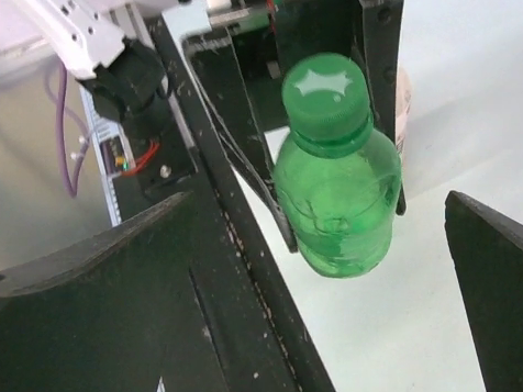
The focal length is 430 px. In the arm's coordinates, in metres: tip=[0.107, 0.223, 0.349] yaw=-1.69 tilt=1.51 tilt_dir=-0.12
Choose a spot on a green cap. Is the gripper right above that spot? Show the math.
Green cap: at (325, 91)
Spot straight below the gripper: (357, 365)
Gap right in the image: about 0.005 m (measured in the arm's xy plane; from this camera angle, the point appears left of the landing spot)
Gap up in the image: about 0.028 m
Image right, in the arm's axes = (cos(yaw), sin(yaw)) = (cos(-1.69), sin(-1.69)) = (-0.119, -0.993)
Image up, in the arm's axes = (-sin(yaw), cos(yaw)) = (0.993, -0.119)
Move = gap right * image right + gap up * image up = 0.005 * (-0.119, -0.993) + 0.028 * (0.993, -0.119) = (0.027, -0.008) m
Target = tip + move = (0.107, 0.223) + (0.027, -0.008) = (0.134, 0.215) m
Length of the move = sqrt(0.027^2 + (-0.008)^2) = 0.028 m
Lined up (within 0.02 m)? 0.028 >= 0.02, so no
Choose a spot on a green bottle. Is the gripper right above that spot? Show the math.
Green bottle: at (337, 166)
Spot straight below the gripper: (357, 365)
Gap right in the image: about 0.007 m (measured in the arm's xy plane; from this camera angle, the point appears left of the landing spot)
Gap up in the image: about 0.018 m
Image right, in the arm's axes = (cos(yaw), sin(yaw)) = (cos(-1.69), sin(-1.69)) = (-0.119, -0.993)
Image up, in the arm's axes = (-sin(yaw), cos(yaw)) = (0.993, -0.119)
Move = gap right * image right + gap up * image up = 0.007 * (-0.119, -0.993) + 0.018 * (0.993, -0.119) = (0.017, -0.009) m
Target = tip + move = (0.107, 0.223) + (0.017, -0.009) = (0.124, 0.214) m
Length of the move = sqrt(0.017^2 + (-0.009)^2) = 0.019 m
Lined up (within 0.02 m)? 0.019 < 0.02, so yes
